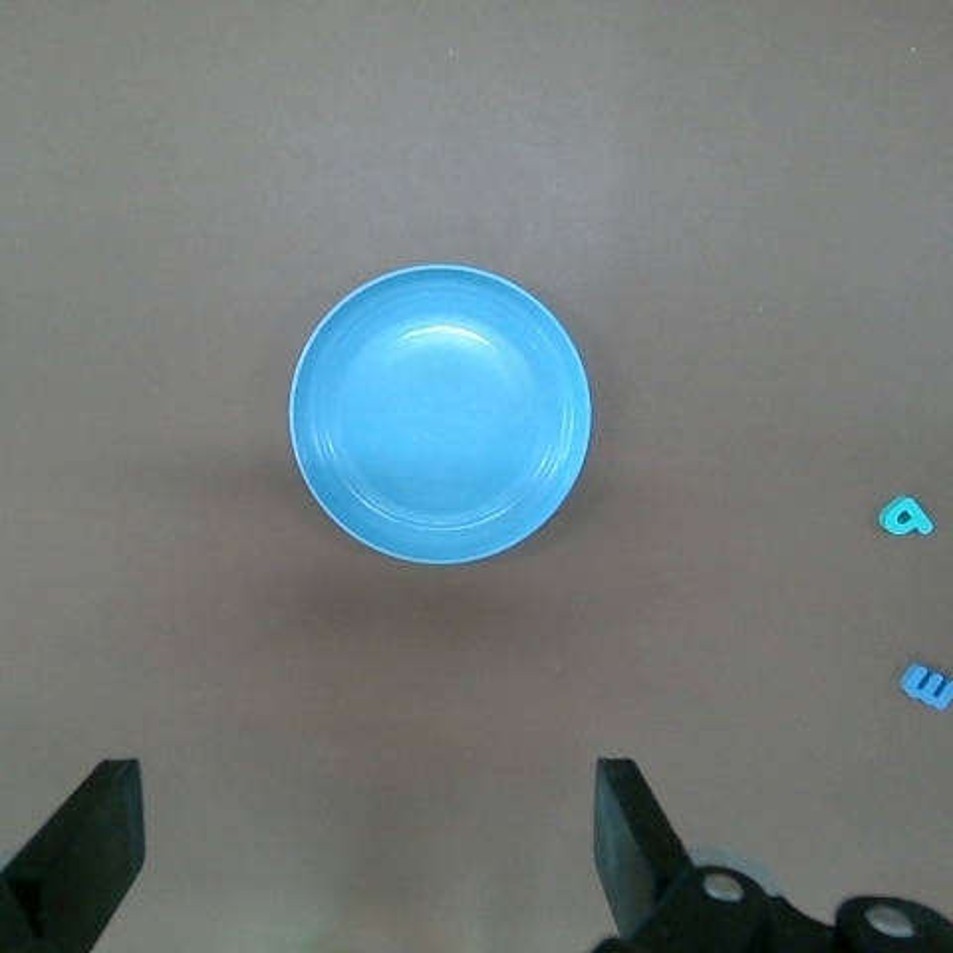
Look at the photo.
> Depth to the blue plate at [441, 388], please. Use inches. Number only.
20.4
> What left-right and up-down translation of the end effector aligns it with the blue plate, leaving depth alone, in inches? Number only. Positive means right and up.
[1.0, 3.8]
